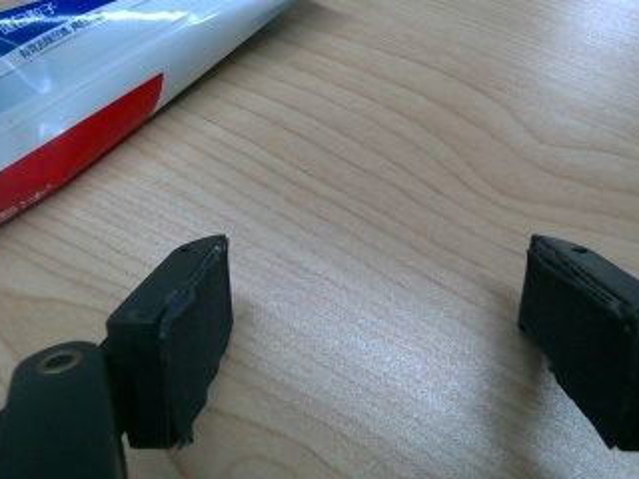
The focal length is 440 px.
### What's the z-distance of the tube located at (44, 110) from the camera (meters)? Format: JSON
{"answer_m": 0.116}

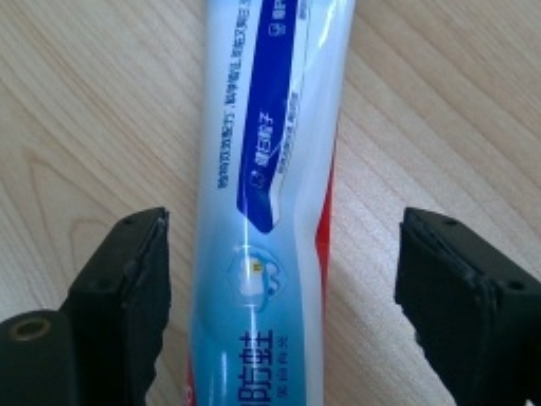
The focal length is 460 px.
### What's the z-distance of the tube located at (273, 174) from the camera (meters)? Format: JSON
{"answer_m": 0.122}

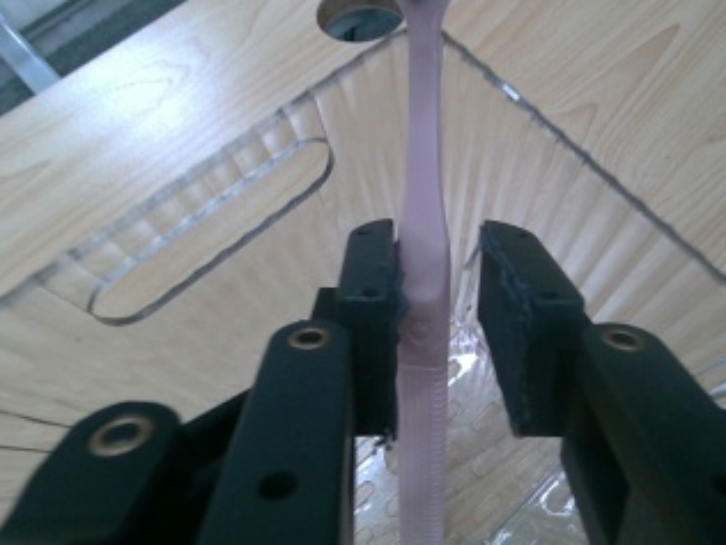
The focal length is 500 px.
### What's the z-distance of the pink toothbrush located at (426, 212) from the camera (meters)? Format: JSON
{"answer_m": 0.090}

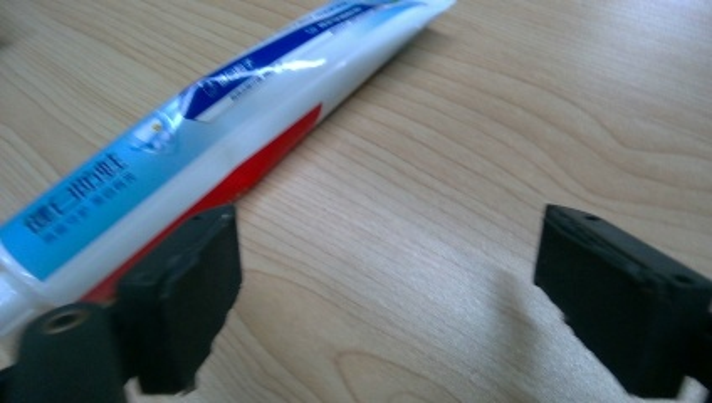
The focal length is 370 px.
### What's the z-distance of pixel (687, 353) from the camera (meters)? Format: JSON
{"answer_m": 0.060}

